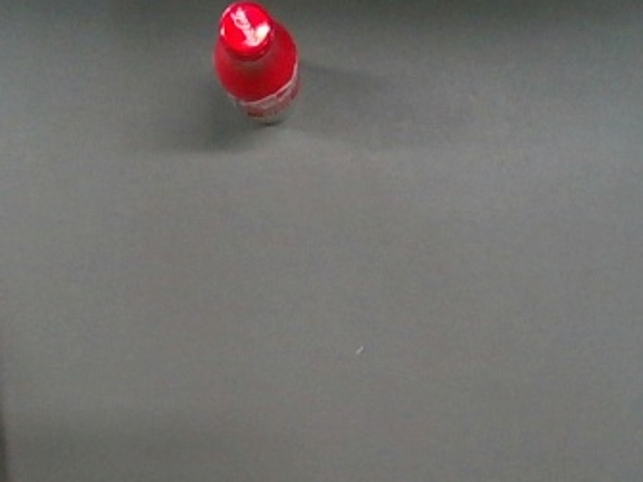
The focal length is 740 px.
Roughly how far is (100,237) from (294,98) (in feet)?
0.602

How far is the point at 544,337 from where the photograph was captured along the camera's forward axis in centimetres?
58.9

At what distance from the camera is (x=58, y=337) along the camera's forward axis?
0.573 metres

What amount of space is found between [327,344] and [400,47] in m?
0.234

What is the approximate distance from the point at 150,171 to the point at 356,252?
171mm

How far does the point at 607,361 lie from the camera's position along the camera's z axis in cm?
59.1

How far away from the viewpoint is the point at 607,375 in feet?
1.940

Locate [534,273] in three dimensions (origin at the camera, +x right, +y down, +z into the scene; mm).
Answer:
(167, 27, 588)

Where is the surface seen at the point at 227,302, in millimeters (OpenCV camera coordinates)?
(-74, 49, 578)

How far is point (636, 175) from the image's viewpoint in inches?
23.21

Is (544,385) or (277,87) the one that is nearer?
(277,87)

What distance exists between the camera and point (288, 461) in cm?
58.3

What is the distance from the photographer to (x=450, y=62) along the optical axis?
58.2 centimetres

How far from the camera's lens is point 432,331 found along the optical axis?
585 mm

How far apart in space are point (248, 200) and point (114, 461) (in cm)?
23.6

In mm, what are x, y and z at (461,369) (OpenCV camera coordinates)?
(111, 103, 587)

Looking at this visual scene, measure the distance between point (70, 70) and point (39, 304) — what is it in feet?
0.597

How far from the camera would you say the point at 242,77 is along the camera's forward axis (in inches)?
17.07

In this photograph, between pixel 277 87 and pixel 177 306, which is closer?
pixel 277 87

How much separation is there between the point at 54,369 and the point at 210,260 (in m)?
0.153

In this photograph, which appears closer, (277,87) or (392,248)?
(277,87)
